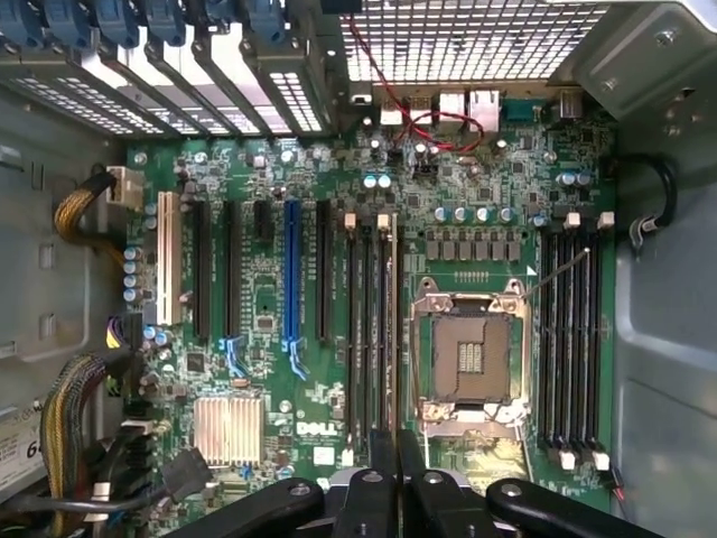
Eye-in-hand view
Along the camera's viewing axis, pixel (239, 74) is 204 mm out.
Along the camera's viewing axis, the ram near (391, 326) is 283 mm out.
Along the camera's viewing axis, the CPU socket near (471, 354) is 288 mm out.
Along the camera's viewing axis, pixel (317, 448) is 295 mm out.
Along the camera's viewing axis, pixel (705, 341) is 207 mm out.
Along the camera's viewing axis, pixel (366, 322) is 291 mm out.
